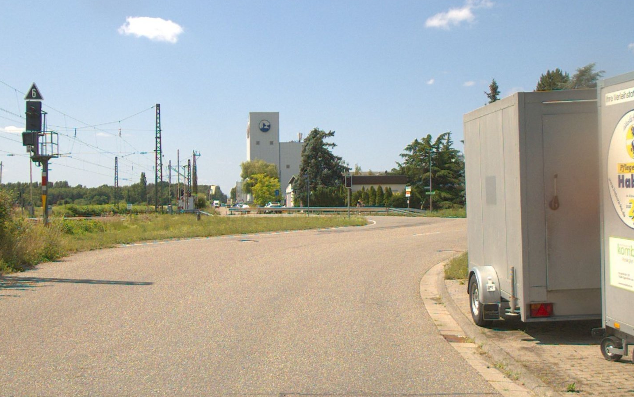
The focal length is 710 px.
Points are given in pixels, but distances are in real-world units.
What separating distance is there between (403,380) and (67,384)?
2816 millimetres

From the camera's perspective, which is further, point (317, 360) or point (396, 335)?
point (396, 335)

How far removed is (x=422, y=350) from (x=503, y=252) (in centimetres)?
176

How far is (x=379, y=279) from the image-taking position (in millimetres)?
13721

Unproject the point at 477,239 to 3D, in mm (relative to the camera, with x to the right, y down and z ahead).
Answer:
(2232, 537, 10030)

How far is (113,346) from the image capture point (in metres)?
7.32

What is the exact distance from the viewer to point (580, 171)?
7.14m

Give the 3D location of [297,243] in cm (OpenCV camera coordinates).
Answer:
(-62, 141, 2321)

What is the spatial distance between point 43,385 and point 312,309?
4751 millimetres

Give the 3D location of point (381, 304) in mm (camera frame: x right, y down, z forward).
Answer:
(956, 1495, 10594)

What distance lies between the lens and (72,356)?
693 cm

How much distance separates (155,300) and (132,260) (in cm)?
629

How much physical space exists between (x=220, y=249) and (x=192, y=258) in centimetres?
293

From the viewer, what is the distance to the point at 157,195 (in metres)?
73.2

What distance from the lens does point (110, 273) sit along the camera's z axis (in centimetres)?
1423

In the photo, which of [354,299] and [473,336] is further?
[354,299]

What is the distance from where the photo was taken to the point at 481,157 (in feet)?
31.6

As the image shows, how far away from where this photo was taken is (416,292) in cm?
1199

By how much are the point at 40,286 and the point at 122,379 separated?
6.58m

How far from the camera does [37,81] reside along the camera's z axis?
31.1 m

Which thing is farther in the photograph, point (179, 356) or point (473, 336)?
point (473, 336)

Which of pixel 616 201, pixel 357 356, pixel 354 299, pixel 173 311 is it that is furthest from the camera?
pixel 354 299

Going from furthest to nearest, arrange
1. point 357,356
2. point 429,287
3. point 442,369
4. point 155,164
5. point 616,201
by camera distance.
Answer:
point 155,164 > point 429,287 > point 357,356 > point 442,369 > point 616,201
